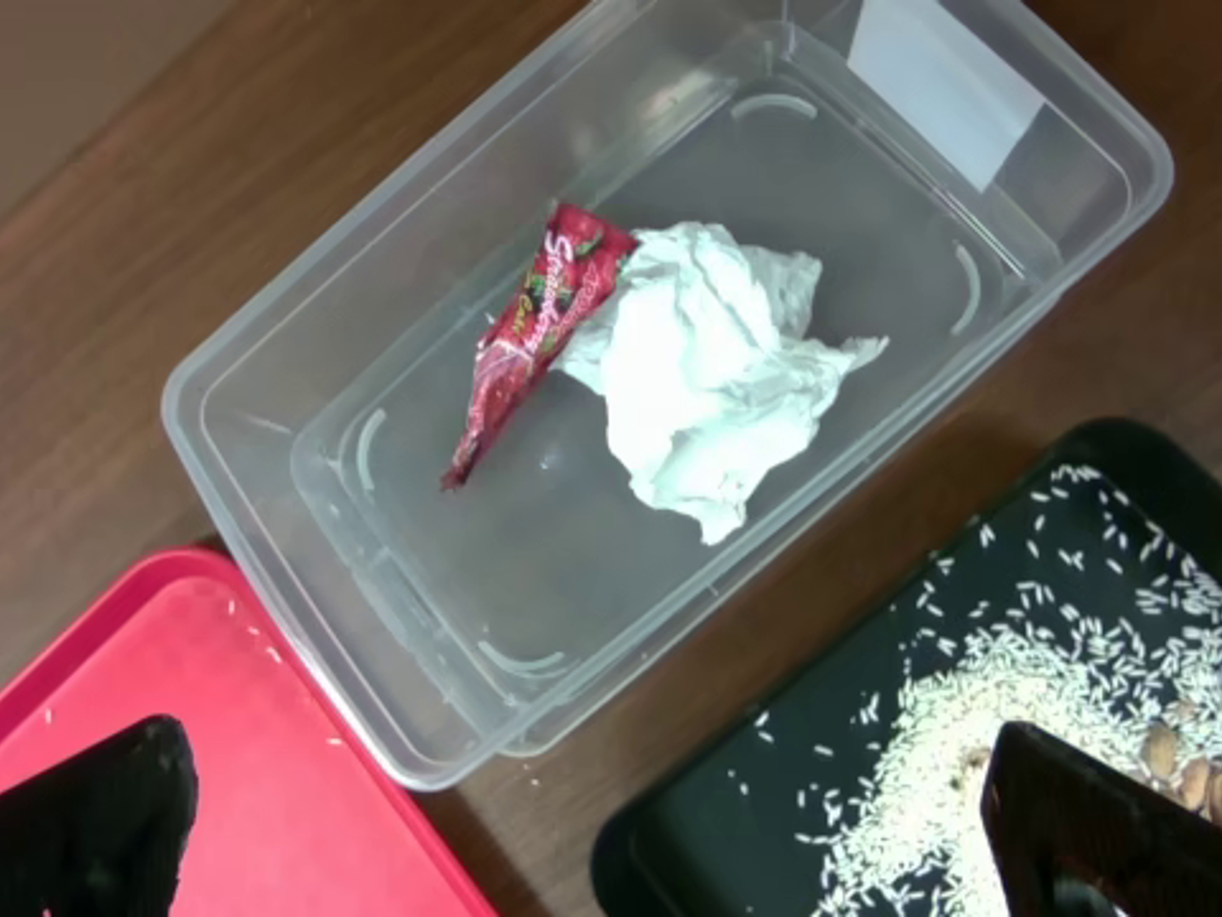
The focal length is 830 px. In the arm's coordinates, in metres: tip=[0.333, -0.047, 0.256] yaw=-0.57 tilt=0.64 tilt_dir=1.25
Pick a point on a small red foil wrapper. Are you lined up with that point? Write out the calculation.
Small red foil wrapper: pixel (571, 281)
Going straight down, the gripper lands at: (705, 654)
Error right in the image ≈ -0.052 m
Error up in the image ≈ 0.158 m
Image right, in the arm's axes = (cos(yaw), sin(yaw)) = (cos(-0.57), sin(-0.57)) = (0.842, -0.540)
Image up, in the arm's axes = (-sin(yaw), cos(yaw)) = (0.540, 0.842)
Move = error right × image right + error up × image up = -0.052 × (0.842, -0.540) + 0.158 × (0.540, 0.842) = (0.042, 0.161) m
Goal = tip + move = (0.333, -0.047) + (0.042, 0.161) = (0.375, 0.114) m
Distance to move = √(0.042² + 0.161²) = 0.166 m
Lined up (within 0.02 m)? 0.166 ≥ 0.02, so no
